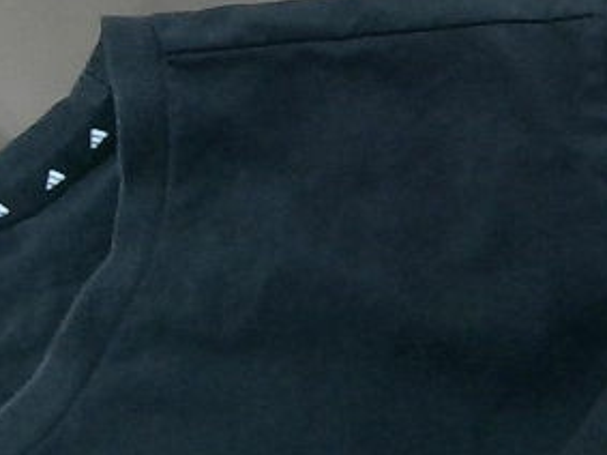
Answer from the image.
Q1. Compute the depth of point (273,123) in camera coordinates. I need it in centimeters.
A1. 27.8 centimeters

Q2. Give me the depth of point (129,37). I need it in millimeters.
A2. 291 millimeters

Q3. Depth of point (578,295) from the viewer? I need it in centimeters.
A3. 23.6 centimeters

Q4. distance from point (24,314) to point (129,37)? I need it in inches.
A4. 3.4 inches

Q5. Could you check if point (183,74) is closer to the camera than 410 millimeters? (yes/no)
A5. yes

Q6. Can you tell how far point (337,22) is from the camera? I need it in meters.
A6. 0.276 meters

